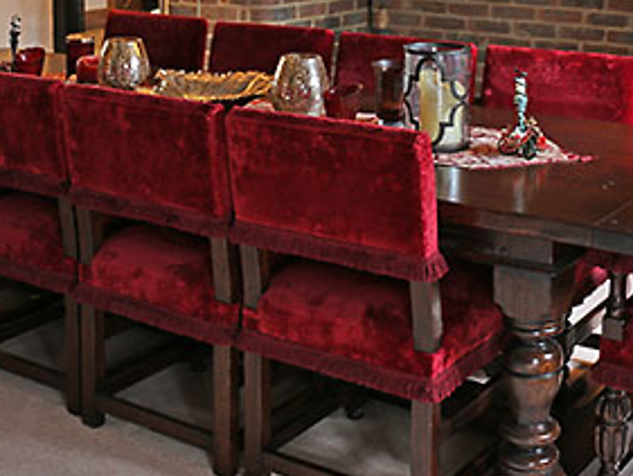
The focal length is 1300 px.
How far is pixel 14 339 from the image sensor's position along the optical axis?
4077mm

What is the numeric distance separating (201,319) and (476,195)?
2.47 feet

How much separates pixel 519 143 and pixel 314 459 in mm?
949

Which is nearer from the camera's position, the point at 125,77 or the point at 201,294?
the point at 201,294

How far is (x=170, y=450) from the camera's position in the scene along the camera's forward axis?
3.37m

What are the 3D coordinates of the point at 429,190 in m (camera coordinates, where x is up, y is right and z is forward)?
(0.10, 0.23, 2.69)

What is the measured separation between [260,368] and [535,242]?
76 cm

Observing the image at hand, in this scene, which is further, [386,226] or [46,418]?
[46,418]

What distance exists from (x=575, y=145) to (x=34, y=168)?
1.43 metres

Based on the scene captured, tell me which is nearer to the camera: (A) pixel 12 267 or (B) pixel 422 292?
(B) pixel 422 292

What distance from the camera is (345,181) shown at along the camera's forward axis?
109 inches

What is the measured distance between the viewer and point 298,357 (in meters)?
3.00

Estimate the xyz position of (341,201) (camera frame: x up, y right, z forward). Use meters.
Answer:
(0.08, 0.05, 2.80)

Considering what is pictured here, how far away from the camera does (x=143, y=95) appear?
10.0 feet

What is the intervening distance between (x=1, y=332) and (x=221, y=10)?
2.44 metres

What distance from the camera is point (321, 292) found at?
117 inches

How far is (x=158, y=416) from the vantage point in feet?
11.1

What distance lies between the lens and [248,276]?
306 cm

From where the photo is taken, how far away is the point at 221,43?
4.77 metres

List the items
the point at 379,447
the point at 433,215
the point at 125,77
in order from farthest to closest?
the point at 125,77 → the point at 379,447 → the point at 433,215

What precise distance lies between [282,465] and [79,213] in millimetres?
840

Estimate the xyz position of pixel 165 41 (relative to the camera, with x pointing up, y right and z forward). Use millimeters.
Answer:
(753, -581, 4980)

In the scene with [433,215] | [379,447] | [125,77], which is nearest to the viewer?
[433,215]
